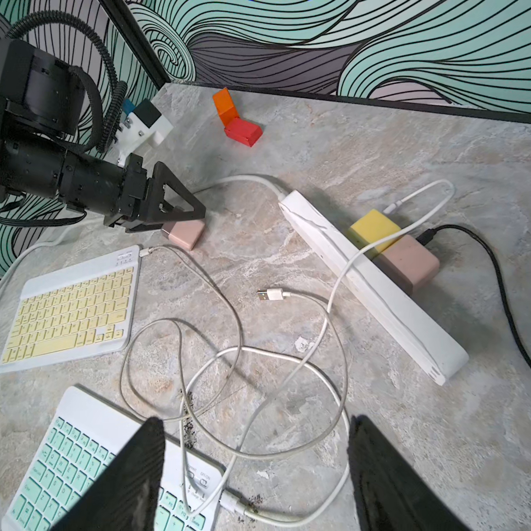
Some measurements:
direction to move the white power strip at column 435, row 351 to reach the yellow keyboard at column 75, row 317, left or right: left
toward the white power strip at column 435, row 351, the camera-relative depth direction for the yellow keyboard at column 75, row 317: closer
